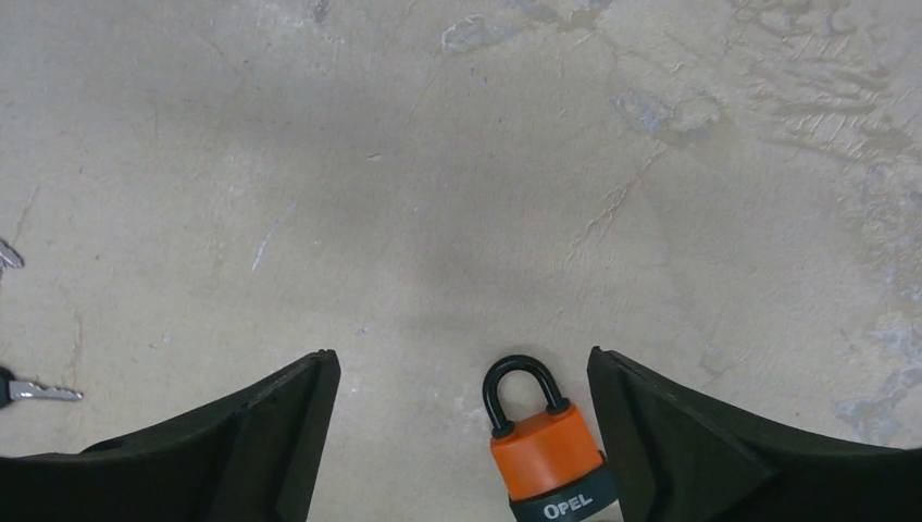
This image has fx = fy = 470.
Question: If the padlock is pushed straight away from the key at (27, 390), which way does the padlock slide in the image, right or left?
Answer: Right.

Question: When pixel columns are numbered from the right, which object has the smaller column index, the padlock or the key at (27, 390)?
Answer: The padlock.

